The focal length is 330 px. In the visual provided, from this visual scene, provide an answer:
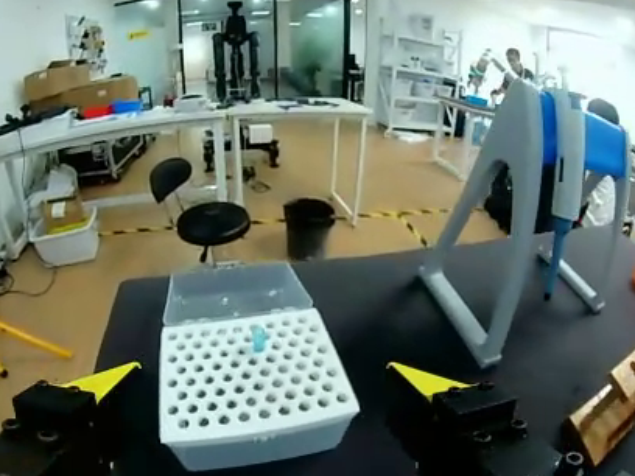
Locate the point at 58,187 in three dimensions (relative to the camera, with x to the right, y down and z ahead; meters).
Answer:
(-1.898, -0.403, 1.884)

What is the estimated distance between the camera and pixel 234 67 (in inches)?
103.69

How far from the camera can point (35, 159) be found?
1981mm

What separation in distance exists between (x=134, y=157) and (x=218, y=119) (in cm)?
226.1

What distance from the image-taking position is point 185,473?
7.33 inches

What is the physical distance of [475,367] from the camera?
0.993ft

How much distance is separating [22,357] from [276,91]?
5.409 m

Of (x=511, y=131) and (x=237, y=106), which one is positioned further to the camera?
(x=237, y=106)

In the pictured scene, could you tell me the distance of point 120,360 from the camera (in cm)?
26.9

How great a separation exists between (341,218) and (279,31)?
4.313 m

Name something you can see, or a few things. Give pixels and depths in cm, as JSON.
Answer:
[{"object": "white tip box", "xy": [251, 405], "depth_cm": 19.2}]

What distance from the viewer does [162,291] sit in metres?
0.364

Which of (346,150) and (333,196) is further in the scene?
(346,150)

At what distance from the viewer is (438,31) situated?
3.944 m

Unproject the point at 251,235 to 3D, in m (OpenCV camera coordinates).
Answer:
(-0.395, -0.014, 1.957)

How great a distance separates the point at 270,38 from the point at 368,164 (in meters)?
3.340

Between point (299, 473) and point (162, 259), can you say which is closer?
point (299, 473)

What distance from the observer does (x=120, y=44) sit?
161.54 inches
